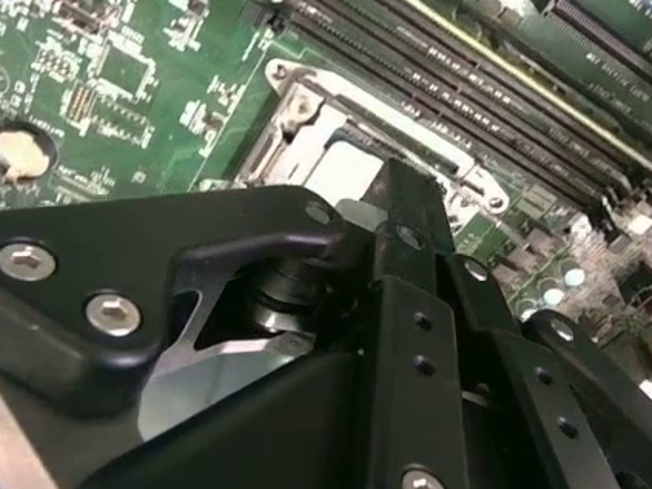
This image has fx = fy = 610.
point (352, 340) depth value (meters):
0.102
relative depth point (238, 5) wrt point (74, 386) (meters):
0.129
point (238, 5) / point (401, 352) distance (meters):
0.152
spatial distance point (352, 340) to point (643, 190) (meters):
0.155
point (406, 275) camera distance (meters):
0.111
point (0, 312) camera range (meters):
0.069
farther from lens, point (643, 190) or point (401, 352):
point (643, 190)
